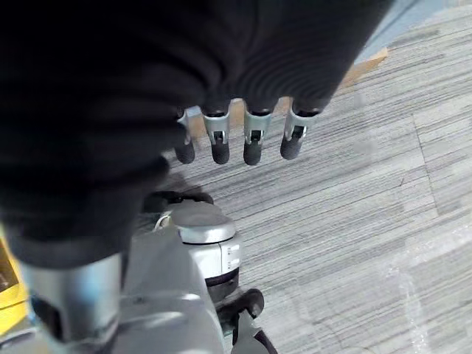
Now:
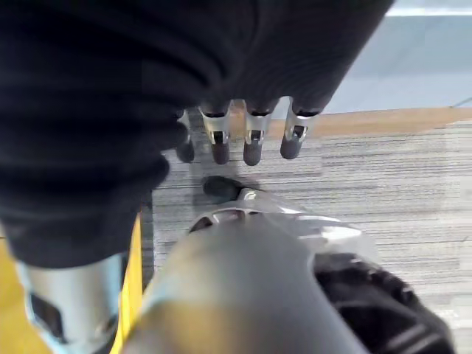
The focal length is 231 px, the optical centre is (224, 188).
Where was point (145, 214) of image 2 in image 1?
hidden
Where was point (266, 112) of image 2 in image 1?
on the gripper
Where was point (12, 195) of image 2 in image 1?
on the gripper
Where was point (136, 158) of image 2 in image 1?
on the gripper
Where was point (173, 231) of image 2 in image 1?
hidden
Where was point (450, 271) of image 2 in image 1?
[396, 215]
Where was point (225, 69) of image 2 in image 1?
on the gripper
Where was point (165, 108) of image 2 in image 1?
on the gripper
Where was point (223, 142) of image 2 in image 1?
on the gripper
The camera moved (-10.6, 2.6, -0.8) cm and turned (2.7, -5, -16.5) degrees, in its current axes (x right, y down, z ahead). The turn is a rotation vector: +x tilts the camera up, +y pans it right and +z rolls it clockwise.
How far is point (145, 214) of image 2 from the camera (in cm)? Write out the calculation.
Match in image 1: hidden, so can't triangulate
Depth by eye: about 61.6 cm
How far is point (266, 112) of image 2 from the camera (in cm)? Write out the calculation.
Match in image 1: it moves with the camera, so can't triangulate
Depth by eye: about 11.9 cm
